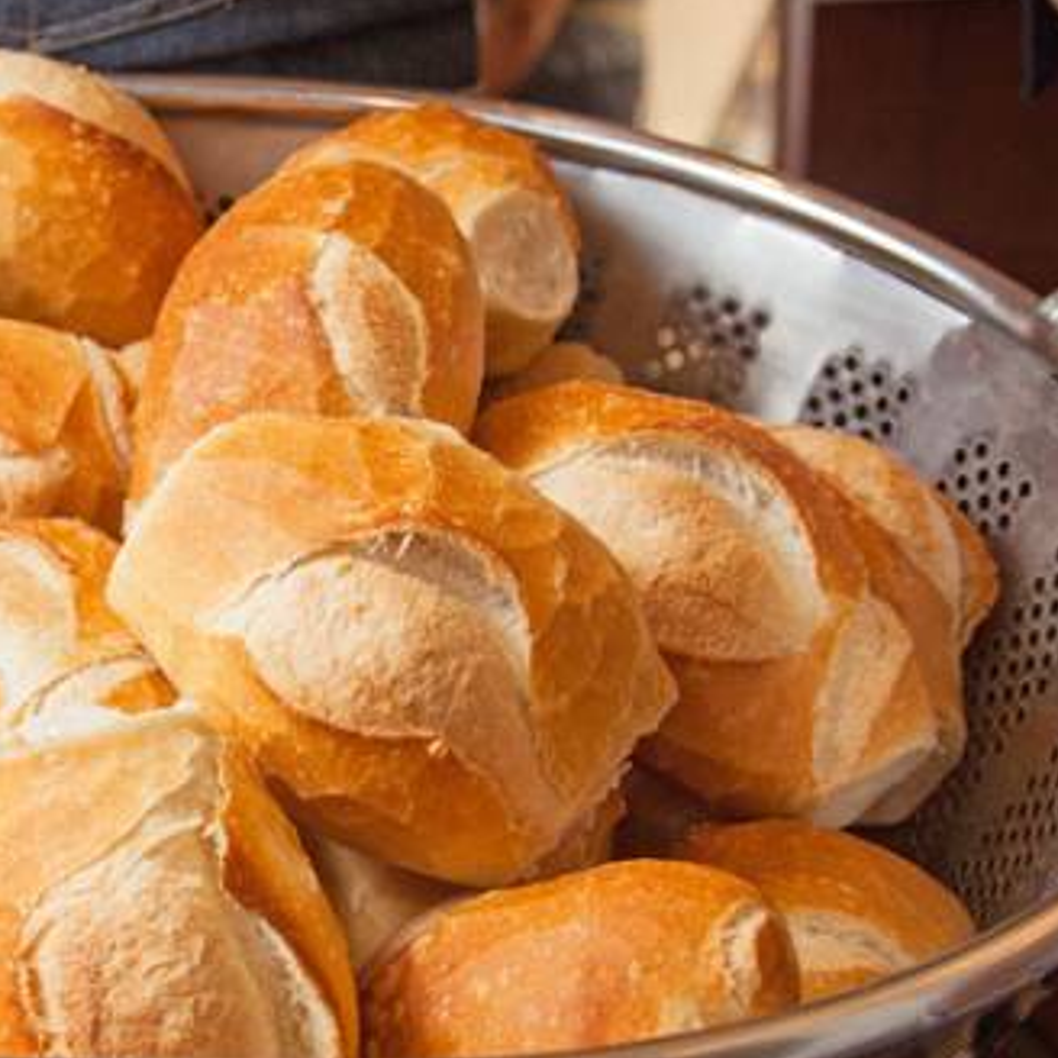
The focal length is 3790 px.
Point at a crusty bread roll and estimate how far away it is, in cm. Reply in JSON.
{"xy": [391, 637], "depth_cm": 73.4}
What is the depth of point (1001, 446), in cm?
90.5
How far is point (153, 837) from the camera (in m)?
0.697
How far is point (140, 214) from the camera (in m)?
0.920
